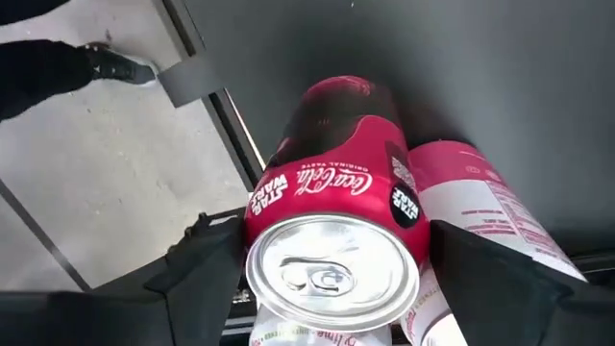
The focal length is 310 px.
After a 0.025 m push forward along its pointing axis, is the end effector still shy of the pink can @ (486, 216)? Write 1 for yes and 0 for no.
0
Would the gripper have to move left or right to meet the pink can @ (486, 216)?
right
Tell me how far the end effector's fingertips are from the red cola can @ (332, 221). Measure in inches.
1.0 in
